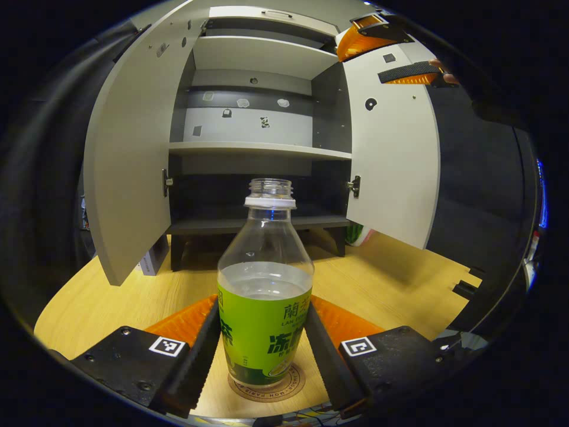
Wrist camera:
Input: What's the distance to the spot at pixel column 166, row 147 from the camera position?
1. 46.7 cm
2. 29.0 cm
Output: 2. 29.0 cm
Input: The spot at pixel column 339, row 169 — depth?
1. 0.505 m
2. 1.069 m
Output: 1. 0.505 m
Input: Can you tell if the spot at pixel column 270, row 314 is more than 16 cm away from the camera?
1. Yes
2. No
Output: 2. No
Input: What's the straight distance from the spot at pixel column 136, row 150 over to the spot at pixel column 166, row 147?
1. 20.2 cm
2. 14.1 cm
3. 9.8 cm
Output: 2. 14.1 cm
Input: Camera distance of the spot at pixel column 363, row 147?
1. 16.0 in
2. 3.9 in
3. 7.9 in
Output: 1. 16.0 in
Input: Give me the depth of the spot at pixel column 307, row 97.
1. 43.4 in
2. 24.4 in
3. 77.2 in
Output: 2. 24.4 in
